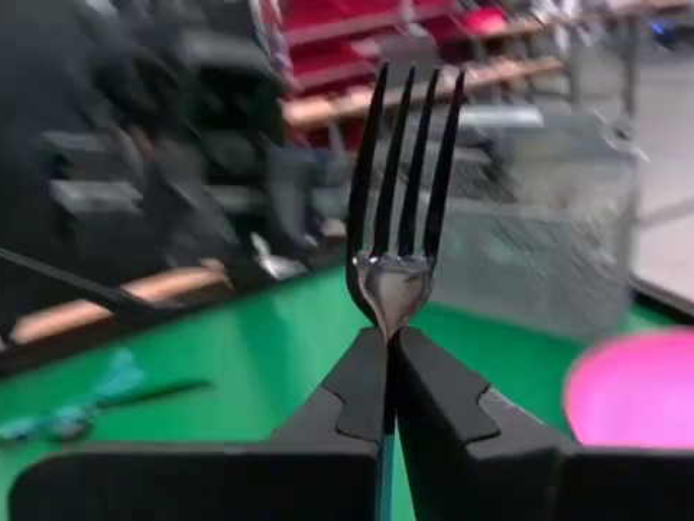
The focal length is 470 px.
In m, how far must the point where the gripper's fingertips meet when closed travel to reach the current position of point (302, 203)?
0.152

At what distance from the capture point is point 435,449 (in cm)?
6.9

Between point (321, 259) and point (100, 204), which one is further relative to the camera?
point (321, 259)

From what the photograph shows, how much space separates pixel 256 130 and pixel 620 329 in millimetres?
396

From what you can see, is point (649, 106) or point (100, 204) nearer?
point (100, 204)

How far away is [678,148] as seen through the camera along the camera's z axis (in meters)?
3.250

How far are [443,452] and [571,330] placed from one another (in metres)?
0.438

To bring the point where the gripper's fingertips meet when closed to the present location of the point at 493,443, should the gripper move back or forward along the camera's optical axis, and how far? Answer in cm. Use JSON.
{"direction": "back", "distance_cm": 5.1}

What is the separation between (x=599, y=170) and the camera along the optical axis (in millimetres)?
450

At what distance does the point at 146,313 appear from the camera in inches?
24.92

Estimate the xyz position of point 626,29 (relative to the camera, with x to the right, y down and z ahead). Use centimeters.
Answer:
(209.7, -173.0, 352.1)

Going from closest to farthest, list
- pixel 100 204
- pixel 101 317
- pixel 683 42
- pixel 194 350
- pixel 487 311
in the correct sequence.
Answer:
pixel 100 204
pixel 487 311
pixel 194 350
pixel 101 317
pixel 683 42

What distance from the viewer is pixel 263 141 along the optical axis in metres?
0.278

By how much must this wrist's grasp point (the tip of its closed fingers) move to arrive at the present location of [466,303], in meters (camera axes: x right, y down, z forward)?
(0.125, 0.029, 0.422)

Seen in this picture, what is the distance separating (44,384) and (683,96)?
5.448 meters

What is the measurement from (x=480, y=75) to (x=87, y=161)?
3.200m

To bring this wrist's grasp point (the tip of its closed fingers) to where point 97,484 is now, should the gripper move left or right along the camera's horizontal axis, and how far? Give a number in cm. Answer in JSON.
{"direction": "left", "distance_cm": 2.8}

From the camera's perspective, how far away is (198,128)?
26.7 cm

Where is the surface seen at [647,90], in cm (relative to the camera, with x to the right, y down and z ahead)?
(311.2, -176.4, 487.4)

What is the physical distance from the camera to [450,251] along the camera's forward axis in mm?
514

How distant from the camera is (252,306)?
0.647m

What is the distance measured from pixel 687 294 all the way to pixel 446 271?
1772 mm

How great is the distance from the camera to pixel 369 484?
0.117ft

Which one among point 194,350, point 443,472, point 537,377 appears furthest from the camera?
point 194,350

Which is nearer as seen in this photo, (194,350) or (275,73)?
(275,73)

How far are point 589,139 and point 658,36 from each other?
21.507 ft

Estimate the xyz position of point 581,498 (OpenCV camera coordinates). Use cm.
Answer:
(1.8, 1.8, 3.6)
